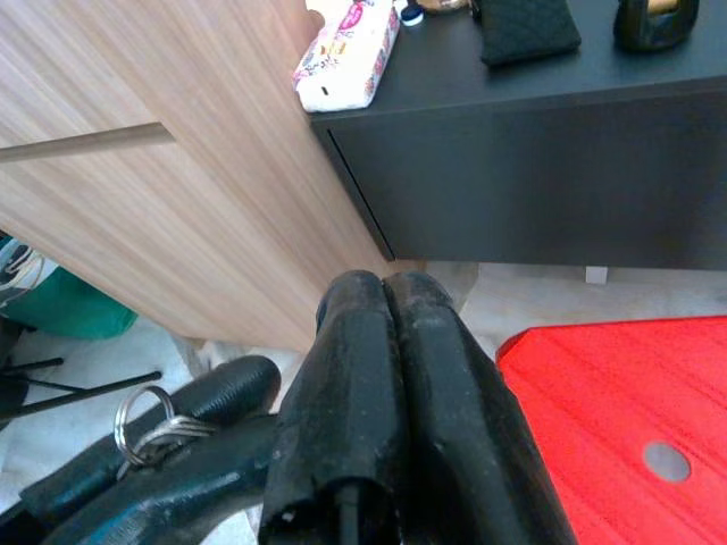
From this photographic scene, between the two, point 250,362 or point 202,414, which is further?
point 250,362

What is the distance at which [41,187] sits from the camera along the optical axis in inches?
24.13

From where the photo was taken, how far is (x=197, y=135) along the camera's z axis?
0.459 metres

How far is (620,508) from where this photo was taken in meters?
0.373

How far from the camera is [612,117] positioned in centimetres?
47.5

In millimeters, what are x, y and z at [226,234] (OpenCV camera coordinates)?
(-179, -41, 587)

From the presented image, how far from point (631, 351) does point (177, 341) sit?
1.085 meters

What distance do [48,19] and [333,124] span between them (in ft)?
1.045

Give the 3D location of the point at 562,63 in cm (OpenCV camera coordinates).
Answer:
(21.4, -22.3, 50.1)

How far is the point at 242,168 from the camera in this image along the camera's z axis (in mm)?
518

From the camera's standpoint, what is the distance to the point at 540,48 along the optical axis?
500mm

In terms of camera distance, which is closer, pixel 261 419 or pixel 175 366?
pixel 261 419

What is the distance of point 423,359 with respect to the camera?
65 mm

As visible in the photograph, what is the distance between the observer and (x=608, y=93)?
0.461 meters

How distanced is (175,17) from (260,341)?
2.276 feet

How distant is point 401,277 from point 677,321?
45.5 centimetres

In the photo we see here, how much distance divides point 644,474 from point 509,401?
0.409m

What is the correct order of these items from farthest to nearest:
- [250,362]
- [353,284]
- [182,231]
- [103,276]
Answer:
1. [103,276]
2. [182,231]
3. [250,362]
4. [353,284]

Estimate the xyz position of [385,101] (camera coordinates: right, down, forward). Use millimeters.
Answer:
(23, -205, 572)

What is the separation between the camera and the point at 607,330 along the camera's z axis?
456mm

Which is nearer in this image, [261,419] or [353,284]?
[353,284]

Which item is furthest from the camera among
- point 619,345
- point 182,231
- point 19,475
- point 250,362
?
point 19,475

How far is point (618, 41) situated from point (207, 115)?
0.434 meters
